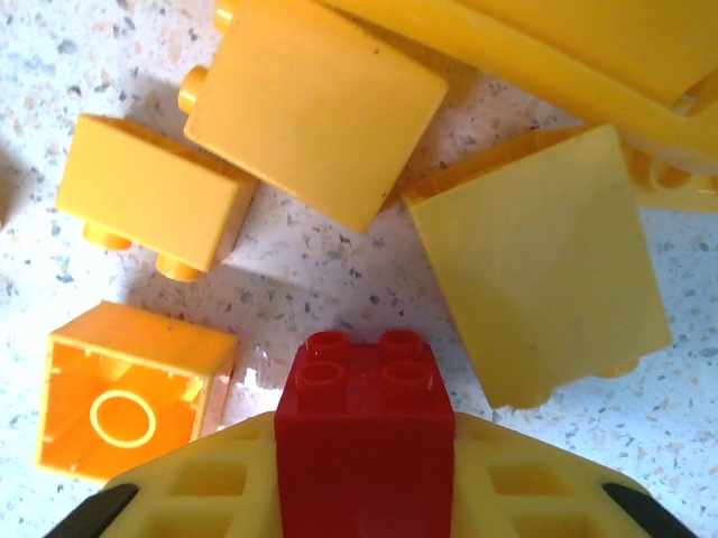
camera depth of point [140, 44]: 0.089 metres
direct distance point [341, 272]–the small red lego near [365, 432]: 0.039 metres
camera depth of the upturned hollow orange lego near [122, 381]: 0.090 metres
